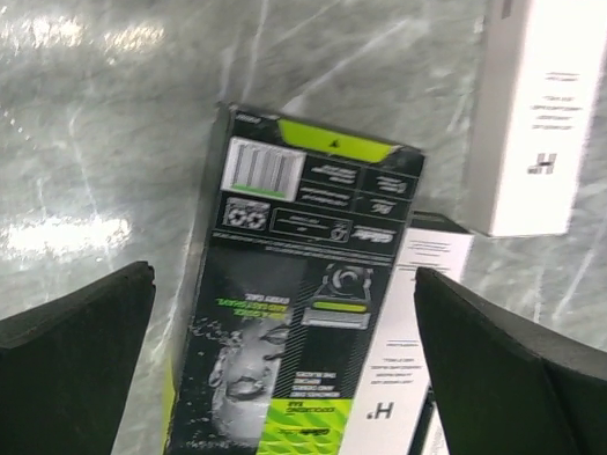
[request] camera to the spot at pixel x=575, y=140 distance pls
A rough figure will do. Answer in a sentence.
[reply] From the look of it, the spot at pixel x=575, y=140 is 262 millimetres from the camera.
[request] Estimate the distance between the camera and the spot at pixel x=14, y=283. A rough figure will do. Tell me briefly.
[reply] The spot at pixel x=14, y=283 sits 233 millimetres from the camera.
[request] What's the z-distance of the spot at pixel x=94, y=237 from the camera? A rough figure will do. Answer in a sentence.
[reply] Along the camera's viewing axis, the spot at pixel x=94, y=237 is 237 millimetres out.
